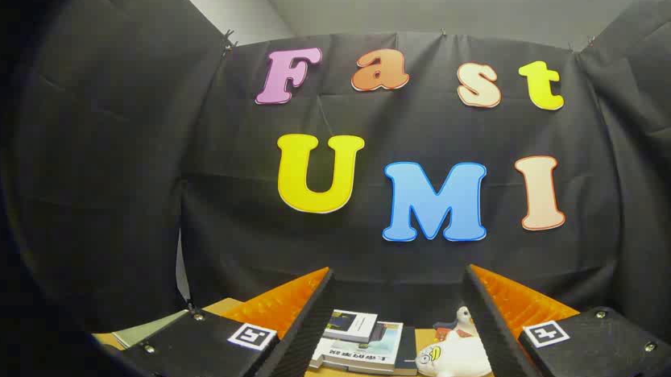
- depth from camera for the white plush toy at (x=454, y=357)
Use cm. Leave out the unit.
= 40.2
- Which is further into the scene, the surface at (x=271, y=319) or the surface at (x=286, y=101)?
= surface at (x=286, y=101)
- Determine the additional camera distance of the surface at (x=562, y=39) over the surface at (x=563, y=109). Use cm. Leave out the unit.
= 81.3
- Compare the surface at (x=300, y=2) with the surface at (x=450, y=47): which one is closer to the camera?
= surface at (x=450, y=47)
